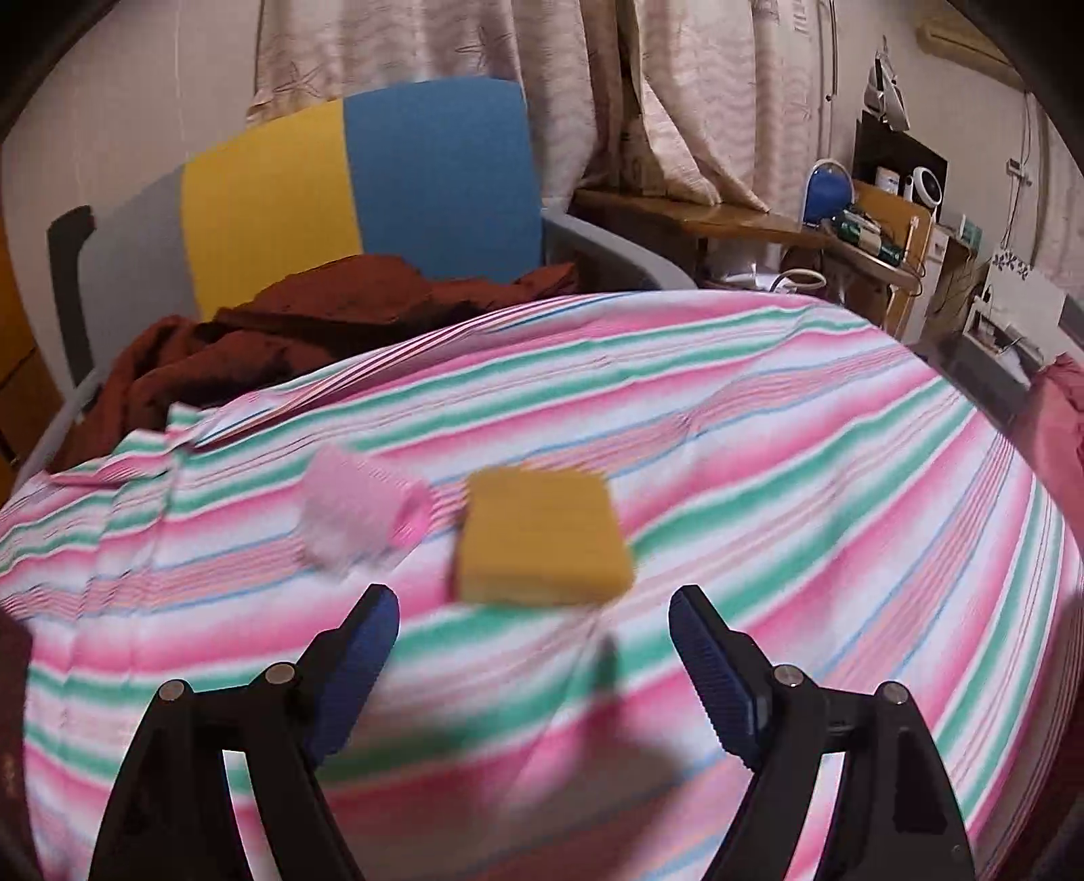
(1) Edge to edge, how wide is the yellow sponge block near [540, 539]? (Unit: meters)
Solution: 0.062 m
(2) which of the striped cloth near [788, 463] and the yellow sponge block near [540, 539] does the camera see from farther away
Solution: the striped cloth
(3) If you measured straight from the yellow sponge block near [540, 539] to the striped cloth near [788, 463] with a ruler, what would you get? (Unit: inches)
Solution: 6.7 in
